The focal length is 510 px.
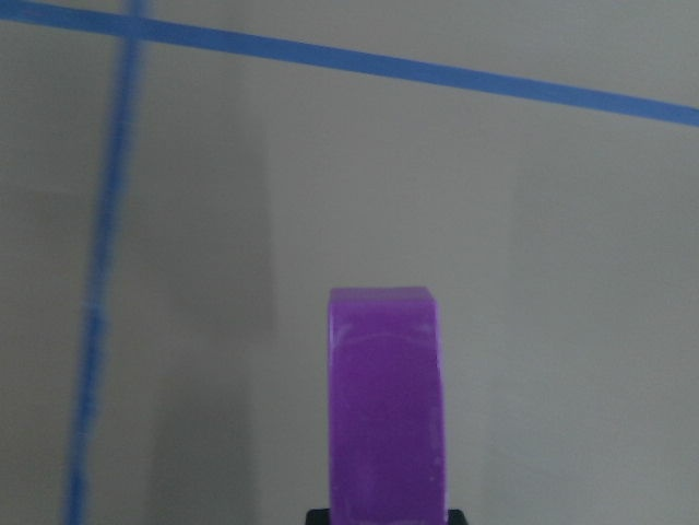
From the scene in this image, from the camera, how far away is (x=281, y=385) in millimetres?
272

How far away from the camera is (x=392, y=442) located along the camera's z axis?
0.433ft

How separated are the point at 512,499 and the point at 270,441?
145 mm

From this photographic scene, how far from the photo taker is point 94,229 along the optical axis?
0.25 meters

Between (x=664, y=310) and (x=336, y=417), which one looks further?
(x=664, y=310)

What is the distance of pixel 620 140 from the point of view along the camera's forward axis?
27.9 centimetres

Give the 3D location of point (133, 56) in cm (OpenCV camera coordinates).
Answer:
(-10.4, -10.1, 24.5)

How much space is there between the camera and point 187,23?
246 millimetres

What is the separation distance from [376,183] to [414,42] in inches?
2.90

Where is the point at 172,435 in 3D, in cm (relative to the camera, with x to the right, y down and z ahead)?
(-9.4, 9.0, 26.8)

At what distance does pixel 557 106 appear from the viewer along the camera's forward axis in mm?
272

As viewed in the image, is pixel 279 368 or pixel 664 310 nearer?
pixel 279 368

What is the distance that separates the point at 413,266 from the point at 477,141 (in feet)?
0.24

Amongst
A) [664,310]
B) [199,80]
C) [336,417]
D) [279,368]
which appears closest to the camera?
[336,417]

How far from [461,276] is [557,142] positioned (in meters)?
0.09

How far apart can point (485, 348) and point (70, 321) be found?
0.22 meters

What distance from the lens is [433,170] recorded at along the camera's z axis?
0.27 meters

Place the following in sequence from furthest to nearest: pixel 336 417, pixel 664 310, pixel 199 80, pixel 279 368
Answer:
pixel 664 310 > pixel 279 368 > pixel 199 80 > pixel 336 417

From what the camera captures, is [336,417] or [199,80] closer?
[336,417]

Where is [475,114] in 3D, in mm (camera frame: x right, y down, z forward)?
(66, -79, 267)

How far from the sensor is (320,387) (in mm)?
275

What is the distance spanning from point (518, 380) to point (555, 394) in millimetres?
24

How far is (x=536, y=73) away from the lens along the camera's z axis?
268 millimetres
